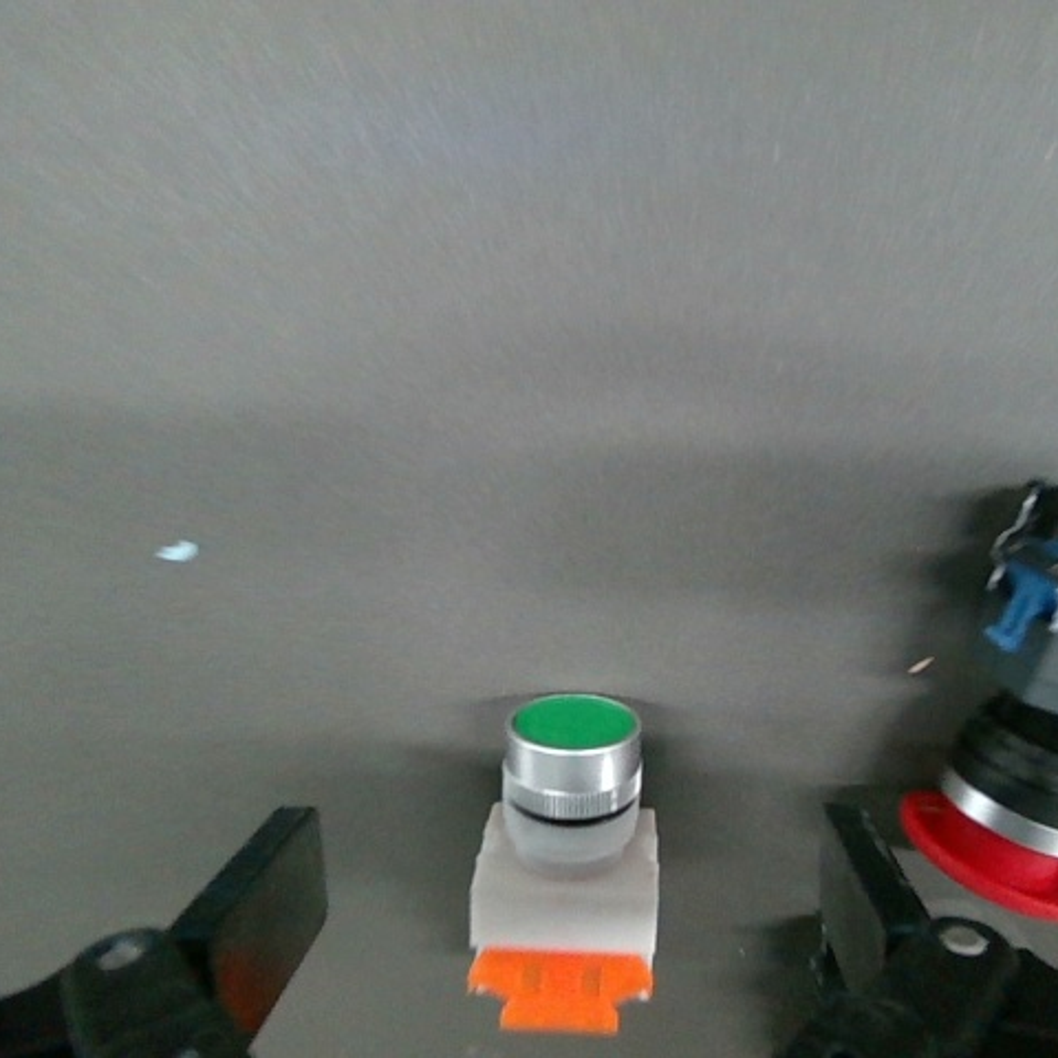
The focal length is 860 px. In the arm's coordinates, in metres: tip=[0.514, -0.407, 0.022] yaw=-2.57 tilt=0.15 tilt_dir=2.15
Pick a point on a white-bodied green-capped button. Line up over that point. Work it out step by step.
White-bodied green-capped button: pixel (563, 854)
Where the gripper would land: (574, 861)
Offset right in the picture ≈ -0.001 m
Offset up in the picture ≈ 0.003 m
Picture right, in the arm's axes = (cos(yaw), sin(yaw)) = (cos(-2.57), sin(-2.57)) = (-0.841, -0.541)
Picture up, in the arm's axes = (-sin(yaw), cos(yaw)) = (0.541, -0.841)
Move = offset right × picture right + offset up × picture up = -0.001 × (-0.841, -0.541) + 0.003 × (0.541, -0.841) = (0.002, -0.002) m
New position = tip + move = (0.514, -0.407) + (0.002, -0.002) = (0.516, -0.409) m
Distance to move = √(0.002² + (-0.002)²) = 0.003 m
Lined up before the move (within 0.02 m)? 0.003 < 0.02, so yes
